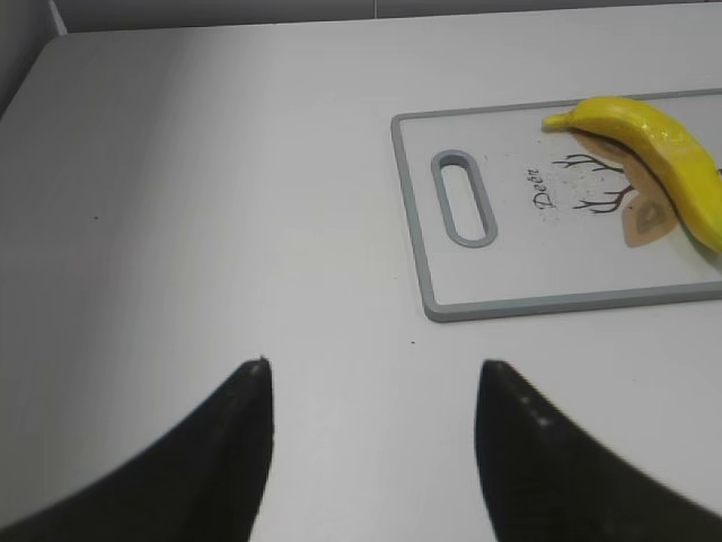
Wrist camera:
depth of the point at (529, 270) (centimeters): 40.6
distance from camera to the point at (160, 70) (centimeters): 59.6
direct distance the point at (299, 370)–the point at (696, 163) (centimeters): 33.5
